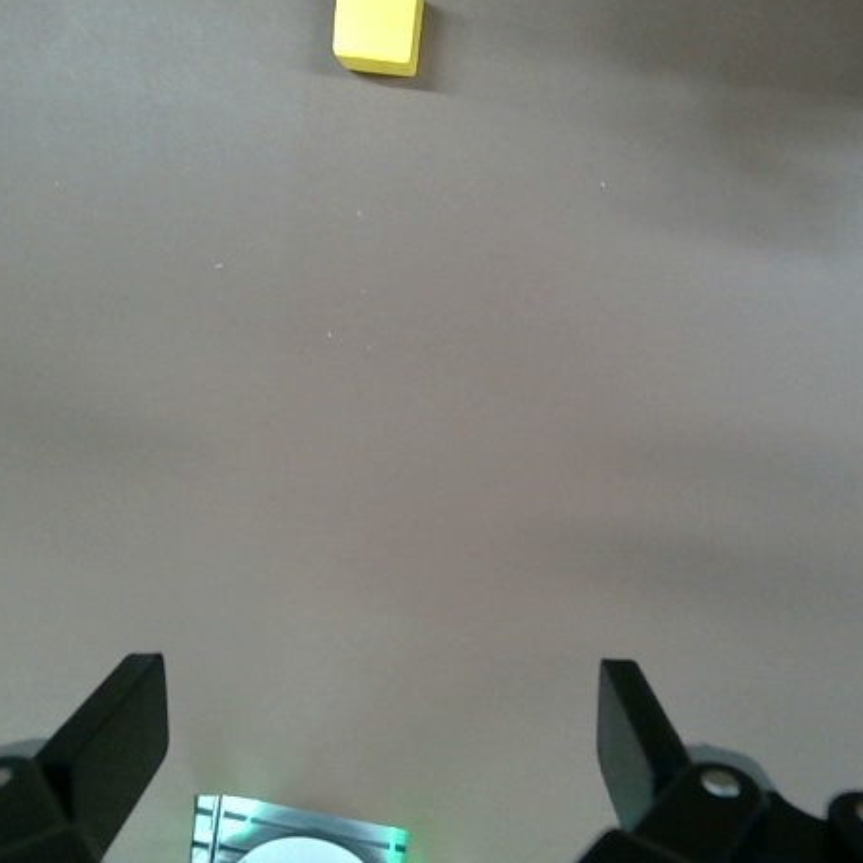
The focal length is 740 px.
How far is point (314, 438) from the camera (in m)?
0.578
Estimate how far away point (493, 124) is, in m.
0.515
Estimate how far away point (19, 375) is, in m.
0.577
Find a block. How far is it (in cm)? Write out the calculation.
Location: (381, 6)
Edges: (336, 19), (421, 27)
Apparent size = √((421 − 336)² + (27 − 19)²) = 85 px
Physical size ≈ 5.3 cm
Depth = focal length × physical size ÷ apparent size = 740 × 5.3 ÷ 85 = 46.1 cm
